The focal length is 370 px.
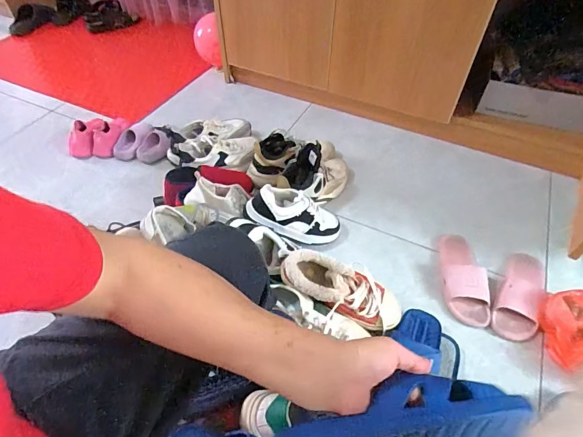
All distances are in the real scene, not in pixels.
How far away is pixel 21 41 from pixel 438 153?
211.5cm

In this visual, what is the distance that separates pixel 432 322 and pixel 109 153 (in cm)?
103.4

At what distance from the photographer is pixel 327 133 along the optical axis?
1.32 metres

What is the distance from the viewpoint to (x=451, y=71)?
3.514ft

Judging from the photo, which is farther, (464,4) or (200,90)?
(200,90)

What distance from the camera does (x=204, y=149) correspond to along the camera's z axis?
104.9cm

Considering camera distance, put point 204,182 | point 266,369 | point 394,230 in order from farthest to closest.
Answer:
point 394,230 > point 204,182 > point 266,369

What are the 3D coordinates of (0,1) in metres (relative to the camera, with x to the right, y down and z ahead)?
(-1.616, -1.205, 2.033)

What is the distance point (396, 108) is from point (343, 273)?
77.2cm

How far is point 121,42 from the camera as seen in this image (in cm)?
183.5

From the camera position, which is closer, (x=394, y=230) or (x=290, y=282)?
(x=290, y=282)

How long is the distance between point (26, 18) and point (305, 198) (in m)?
1.97

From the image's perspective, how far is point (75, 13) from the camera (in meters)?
1.85

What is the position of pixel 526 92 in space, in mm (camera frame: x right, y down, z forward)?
(683, -366, 1060)

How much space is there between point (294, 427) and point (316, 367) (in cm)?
29.3

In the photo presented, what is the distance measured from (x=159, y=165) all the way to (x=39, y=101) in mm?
673

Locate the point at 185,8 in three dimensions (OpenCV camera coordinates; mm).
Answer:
(-623, -1231, 2137)

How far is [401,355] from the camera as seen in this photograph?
13.42 inches

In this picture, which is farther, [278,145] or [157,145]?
[157,145]

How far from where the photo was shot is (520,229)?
101.1 cm

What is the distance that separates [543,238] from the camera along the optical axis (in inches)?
39.34

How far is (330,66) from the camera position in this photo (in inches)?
48.68

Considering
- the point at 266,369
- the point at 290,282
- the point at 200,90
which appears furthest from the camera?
the point at 200,90
